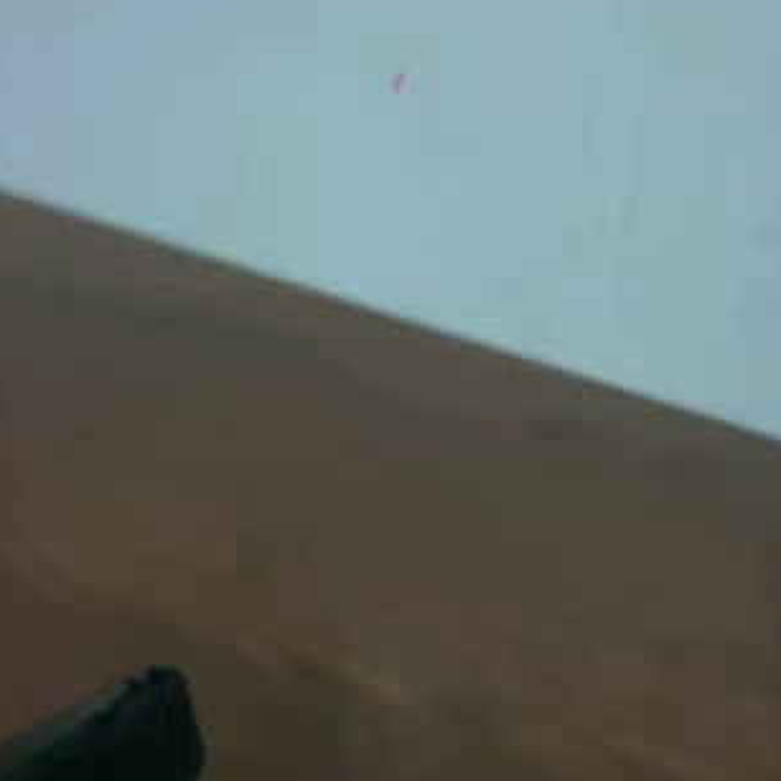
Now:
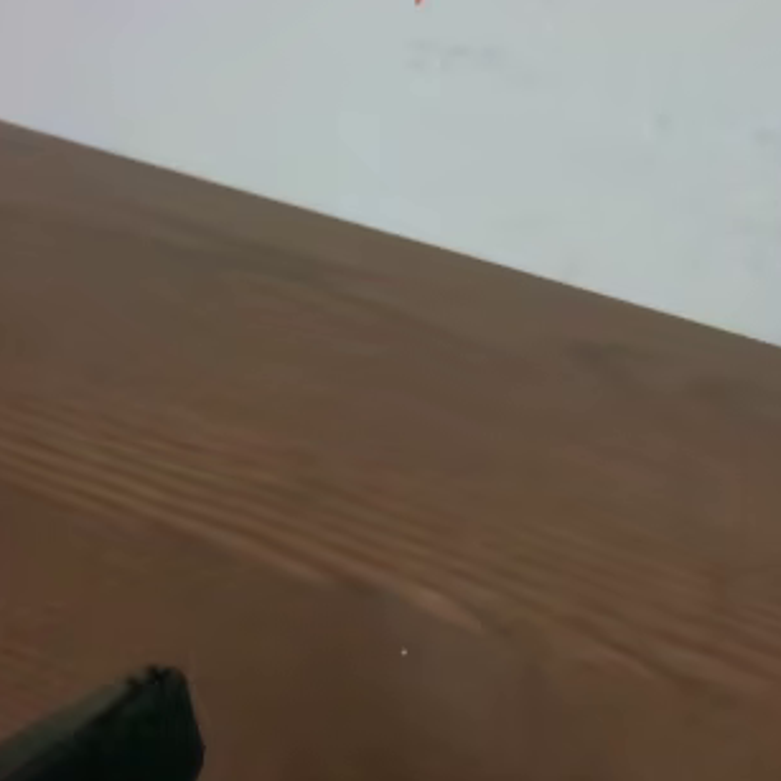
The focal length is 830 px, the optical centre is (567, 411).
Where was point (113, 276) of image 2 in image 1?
[81, 341]
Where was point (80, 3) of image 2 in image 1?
[66, 73]
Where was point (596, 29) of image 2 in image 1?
[567, 121]
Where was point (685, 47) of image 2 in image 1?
[651, 141]
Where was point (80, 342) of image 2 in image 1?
[44, 408]
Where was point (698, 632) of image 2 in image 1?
[647, 716]
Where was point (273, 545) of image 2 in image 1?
[227, 622]
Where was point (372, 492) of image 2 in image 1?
[330, 568]
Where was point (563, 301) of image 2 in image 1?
[528, 376]
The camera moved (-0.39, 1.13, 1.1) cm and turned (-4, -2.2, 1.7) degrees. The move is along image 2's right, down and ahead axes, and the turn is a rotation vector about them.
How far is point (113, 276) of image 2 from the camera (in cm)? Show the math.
Same point in image 1: (81, 341)
Lens distortion: small
With the camera's turn undone = (81, 341) rotated by (4, 2.2, -1.7) degrees = (117, 298)
Disparity in y = 298 - 276 = 22 px
Pixels from centre = 298 - 411 = -113 px
Depth = (focal length * move down - pixels from centre * move ahead) / disparity = (830 * 1.13 - (-113) * 1.1) / 22 = (937.9 - (-124.3)) / 22 = 1062.2 / 22 = 48.3 cm
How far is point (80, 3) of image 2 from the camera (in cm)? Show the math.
Same point in image 1: (66, 73)
Lens distortion: small
With the camera's turn undone = (66, 73) rotated by (4, 2.2, -1.7) degrees = (83, 27)
Disparity in y = 27 - 3 = 24 px
Pixels from centre = 27 - 411 = -384 px
Depth = (focal length * move down - pixels from centre * move ahead) / disparity = (830 * 1.13 - (-384) * 1.1) / 24 = (937.9 - (-422.4)) / 24 = 1360.3 / 24 = 56.7 cm
